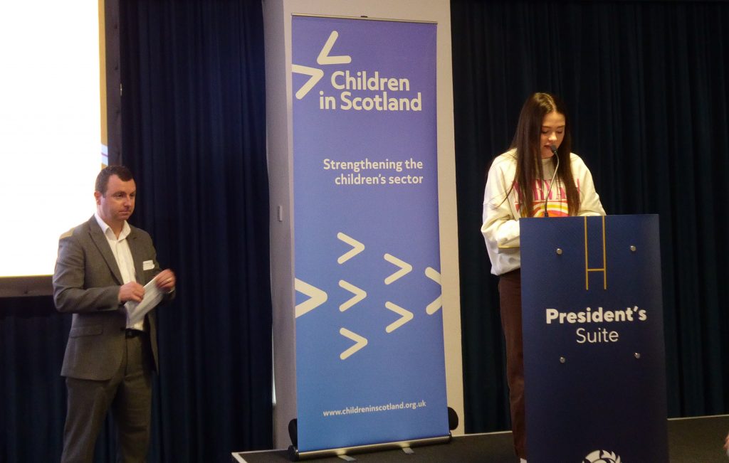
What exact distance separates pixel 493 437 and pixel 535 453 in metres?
1.46

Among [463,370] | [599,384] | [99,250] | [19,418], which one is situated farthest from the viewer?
[463,370]

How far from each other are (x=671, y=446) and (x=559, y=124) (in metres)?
1.80

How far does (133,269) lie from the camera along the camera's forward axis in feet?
10.6

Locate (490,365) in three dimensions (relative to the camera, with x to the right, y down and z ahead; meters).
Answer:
(0.77, 0.82, 4.65)

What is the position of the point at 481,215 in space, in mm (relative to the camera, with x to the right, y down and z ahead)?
(722, -101, 4660)

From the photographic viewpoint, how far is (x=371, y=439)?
3.56 meters

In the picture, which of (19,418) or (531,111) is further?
(19,418)

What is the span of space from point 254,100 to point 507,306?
2.06m

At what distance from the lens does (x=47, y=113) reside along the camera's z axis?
145 inches

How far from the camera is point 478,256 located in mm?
4648

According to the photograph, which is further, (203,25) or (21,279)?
(203,25)

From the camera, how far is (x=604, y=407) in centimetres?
251

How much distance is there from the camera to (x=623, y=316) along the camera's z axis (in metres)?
2.52

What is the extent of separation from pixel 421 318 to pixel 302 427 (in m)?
0.75

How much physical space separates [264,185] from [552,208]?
1910 millimetres

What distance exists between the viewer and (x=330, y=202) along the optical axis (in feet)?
11.7

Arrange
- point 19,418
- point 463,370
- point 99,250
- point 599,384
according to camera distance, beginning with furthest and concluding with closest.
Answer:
point 463,370, point 19,418, point 99,250, point 599,384

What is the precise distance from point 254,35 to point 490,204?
2.07m

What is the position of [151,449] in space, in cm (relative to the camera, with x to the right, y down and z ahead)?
(-113, 116, 404)

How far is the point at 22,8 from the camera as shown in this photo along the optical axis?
3.64 metres

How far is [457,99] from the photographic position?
15.3ft

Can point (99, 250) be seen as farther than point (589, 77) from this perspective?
No
